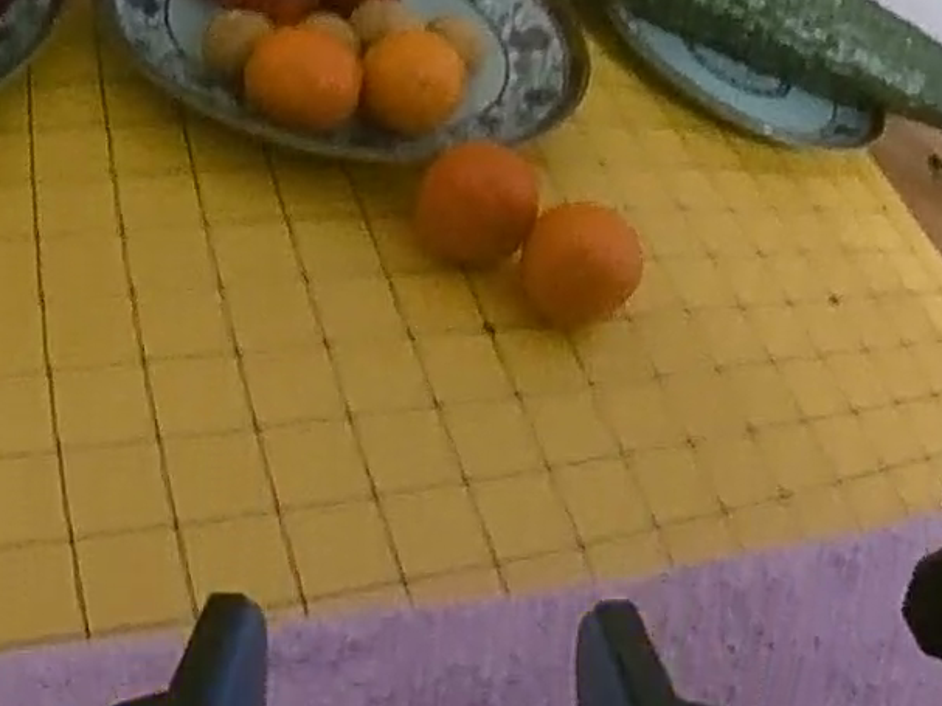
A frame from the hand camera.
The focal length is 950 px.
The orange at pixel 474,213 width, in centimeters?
It's about 3.3 centimeters across.
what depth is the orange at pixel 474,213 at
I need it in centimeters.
Depth: 25.7 centimeters.
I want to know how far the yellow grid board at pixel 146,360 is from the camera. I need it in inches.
About 9.0 inches.
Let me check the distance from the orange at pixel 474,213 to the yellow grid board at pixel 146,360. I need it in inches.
Just about 3.8 inches.
